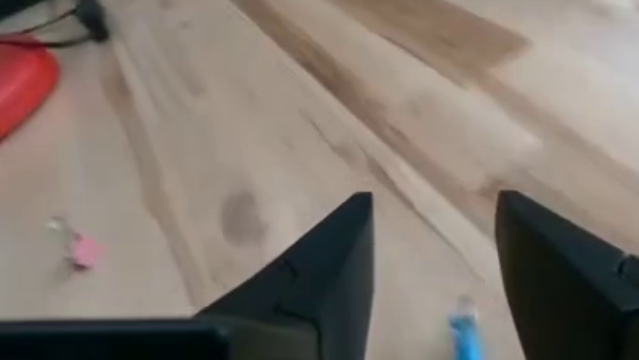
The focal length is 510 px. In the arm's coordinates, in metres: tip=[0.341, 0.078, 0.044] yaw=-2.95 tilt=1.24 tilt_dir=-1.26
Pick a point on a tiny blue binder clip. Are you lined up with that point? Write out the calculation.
Tiny blue binder clip: at (463, 321)
Where the gripper would land, going straight down: (493, 334)
Gap right in the picture ~ -0.007 m
Gap up in the picture ~ 0.003 m
Picture right, in the arm's axes = (cos(yaw), sin(yaw)) = (cos(-2.95), sin(-2.95)) = (-0.982, -0.190)
Picture up, in the arm's axes = (-sin(yaw), cos(yaw)) = (0.190, -0.982)
Move = gap right * picture right + gap up * picture up = -0.007 * (-0.982, -0.190) + 0.003 * (0.190, -0.982) = (0.007, -0.002) m
New position = tip + move = (0.341, 0.078) + (0.007, -0.002) = (0.348, 0.076) m
Length of the move = sqrt(0.007**2 + (-0.002)**2) = 0.007 m
Lined up (within 0.02 m)? 0.007 < 0.02, so yes
